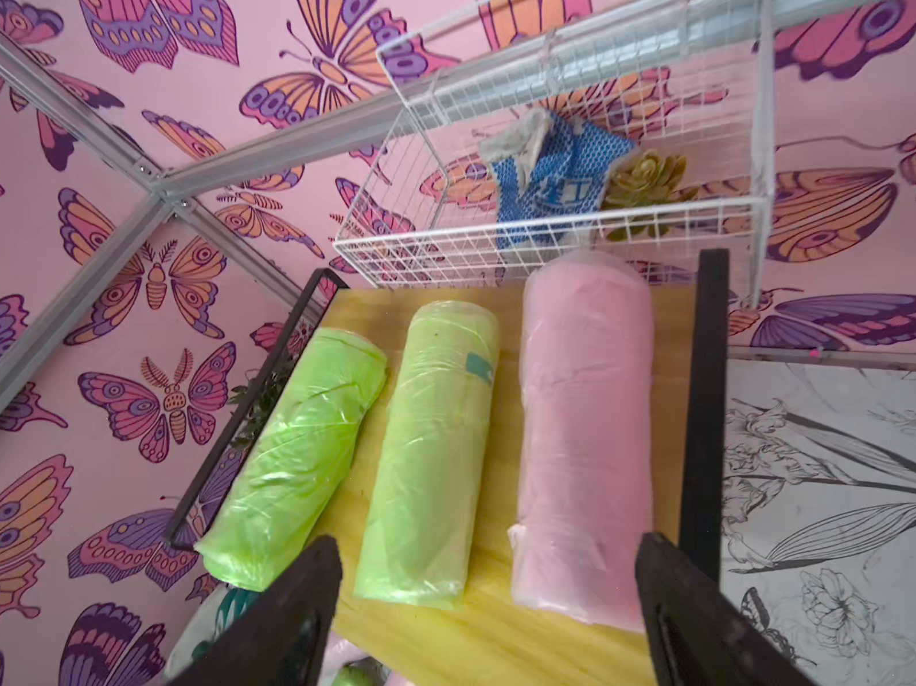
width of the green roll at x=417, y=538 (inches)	1.8
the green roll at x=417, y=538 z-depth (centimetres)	14.6
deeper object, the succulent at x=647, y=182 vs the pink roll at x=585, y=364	succulent
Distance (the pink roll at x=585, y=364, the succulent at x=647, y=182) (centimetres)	14.9
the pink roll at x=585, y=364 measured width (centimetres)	4.7
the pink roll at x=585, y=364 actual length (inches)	5.2
